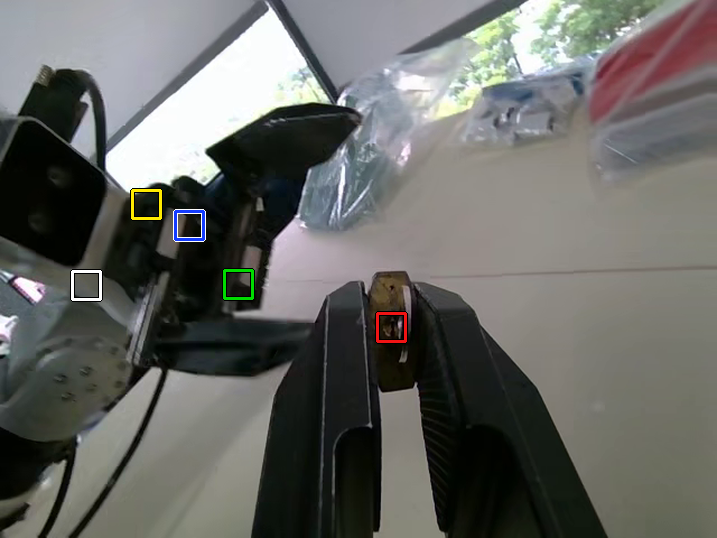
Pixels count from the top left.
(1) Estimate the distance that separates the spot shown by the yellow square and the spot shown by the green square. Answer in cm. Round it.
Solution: Approx. 5 centimetres.
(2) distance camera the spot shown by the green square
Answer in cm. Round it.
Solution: Approx. 18 centimetres.
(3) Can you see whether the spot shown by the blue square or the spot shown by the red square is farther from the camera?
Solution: The spot shown by the blue square.
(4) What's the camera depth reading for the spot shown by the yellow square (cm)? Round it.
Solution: Approx. 17 centimetres.
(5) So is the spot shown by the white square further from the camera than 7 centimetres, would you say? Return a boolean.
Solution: True
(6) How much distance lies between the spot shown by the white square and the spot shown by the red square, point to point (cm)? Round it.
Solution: Approx. 13 centimetres.
